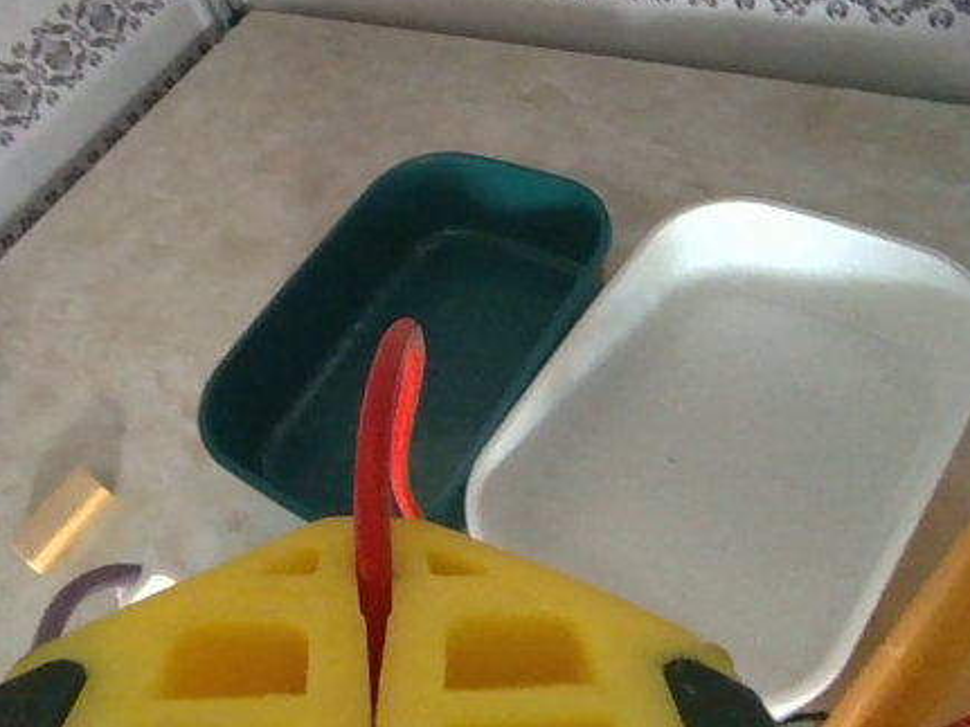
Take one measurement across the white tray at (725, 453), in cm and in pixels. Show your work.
Physical span ≈ 16.3 cm
Edge pixels: (581, 319), (918, 519)
Span in pixels = sqrt((918 - 581)^2 + (519 - 319)^2) = 392 px
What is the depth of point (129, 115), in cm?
91.1
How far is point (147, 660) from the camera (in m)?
0.07
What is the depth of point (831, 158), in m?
0.55
